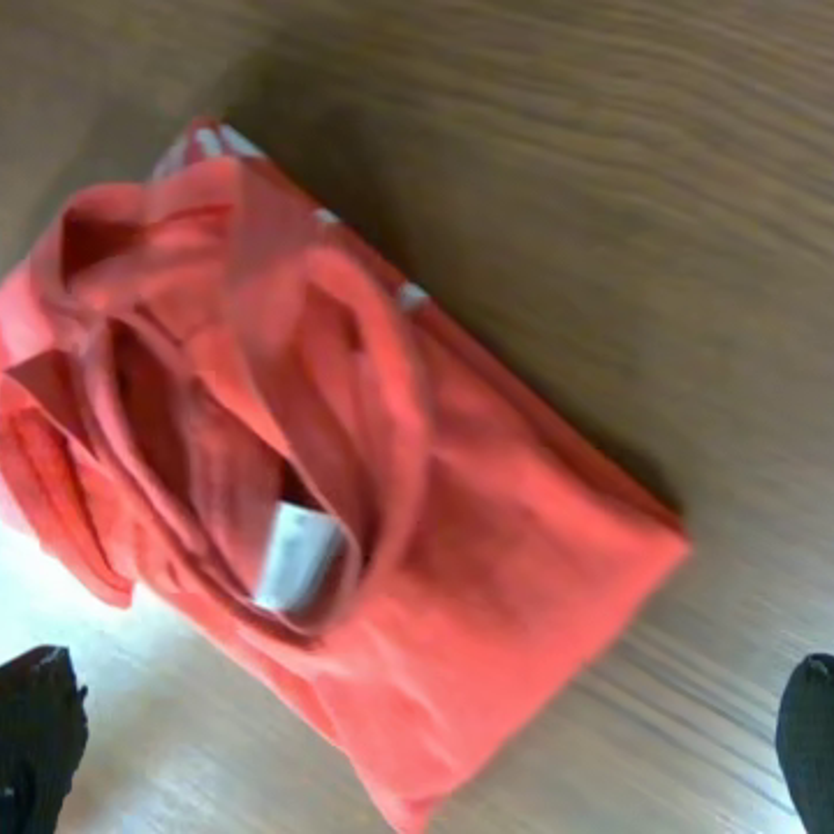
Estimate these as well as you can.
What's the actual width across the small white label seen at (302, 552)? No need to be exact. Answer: About 0.02 metres.
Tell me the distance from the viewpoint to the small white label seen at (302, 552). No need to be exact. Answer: Looks like 0.24 metres.
